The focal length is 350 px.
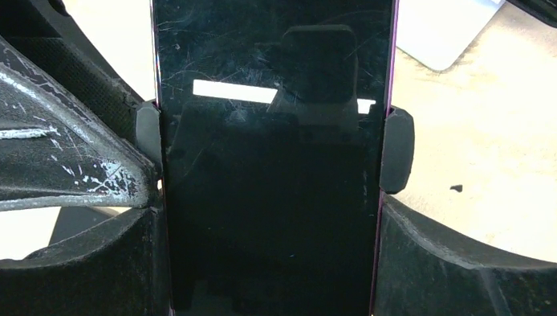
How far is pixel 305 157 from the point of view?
10.4 centimetres

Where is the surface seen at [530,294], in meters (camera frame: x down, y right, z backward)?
(0.020, 0.036, -0.050)

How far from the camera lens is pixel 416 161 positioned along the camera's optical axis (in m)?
0.270

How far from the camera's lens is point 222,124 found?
10.4 centimetres

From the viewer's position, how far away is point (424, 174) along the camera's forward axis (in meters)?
0.268

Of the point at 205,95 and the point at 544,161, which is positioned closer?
the point at 205,95

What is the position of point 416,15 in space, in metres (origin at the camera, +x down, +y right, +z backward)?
(-0.114, 0.111, -0.278)

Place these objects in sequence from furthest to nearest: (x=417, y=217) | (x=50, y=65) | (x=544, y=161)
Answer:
(x=544, y=161)
(x=50, y=65)
(x=417, y=217)

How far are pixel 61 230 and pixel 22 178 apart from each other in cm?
26.2

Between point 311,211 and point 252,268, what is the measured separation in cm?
2.7

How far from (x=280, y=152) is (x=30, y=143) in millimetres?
75

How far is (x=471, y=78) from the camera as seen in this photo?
26.9 cm

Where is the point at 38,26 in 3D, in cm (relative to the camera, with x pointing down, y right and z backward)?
(-4.7, -8.7, -12.3)

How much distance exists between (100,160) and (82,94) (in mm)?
39

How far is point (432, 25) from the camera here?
0.898 feet

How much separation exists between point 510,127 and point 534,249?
88 millimetres

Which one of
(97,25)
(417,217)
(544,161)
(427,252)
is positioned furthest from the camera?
(97,25)

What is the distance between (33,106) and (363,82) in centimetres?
9.5

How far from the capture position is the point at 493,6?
26.4 centimetres

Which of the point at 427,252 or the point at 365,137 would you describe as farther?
the point at 365,137

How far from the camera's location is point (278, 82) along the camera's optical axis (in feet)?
0.328

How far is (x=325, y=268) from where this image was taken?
11.1 cm
